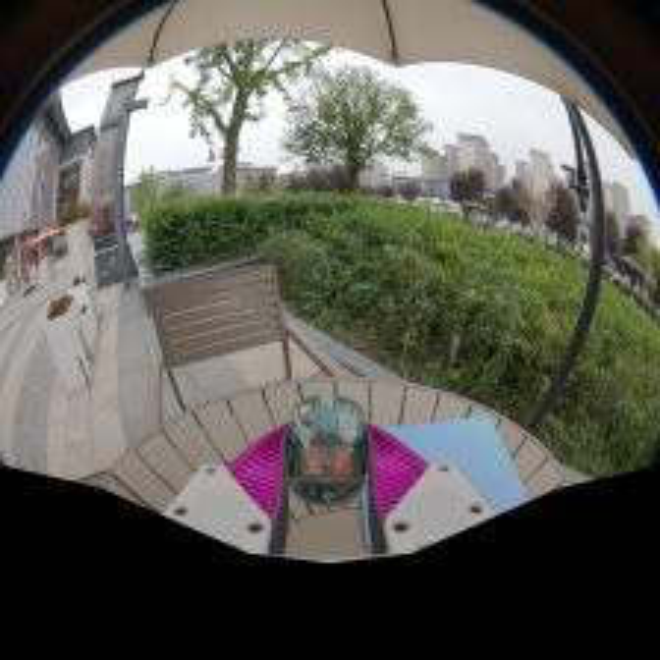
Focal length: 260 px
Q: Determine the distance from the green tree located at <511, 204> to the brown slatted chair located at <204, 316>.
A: Roughly 578.2 centimetres.
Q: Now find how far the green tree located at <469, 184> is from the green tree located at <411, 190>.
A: I get 156.9 centimetres.
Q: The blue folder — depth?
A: The depth is 35.0 centimetres.
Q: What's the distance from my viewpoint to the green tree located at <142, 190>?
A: The camera is 344.4 centimetres from the green tree located at <142, 190>.
